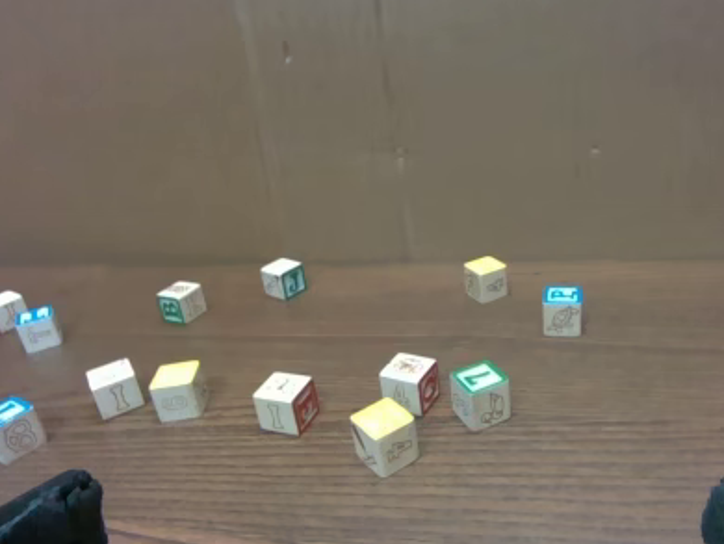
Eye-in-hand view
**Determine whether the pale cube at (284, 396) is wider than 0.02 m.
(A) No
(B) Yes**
B

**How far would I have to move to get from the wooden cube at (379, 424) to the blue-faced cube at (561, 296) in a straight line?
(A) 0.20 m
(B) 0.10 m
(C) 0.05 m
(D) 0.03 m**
A

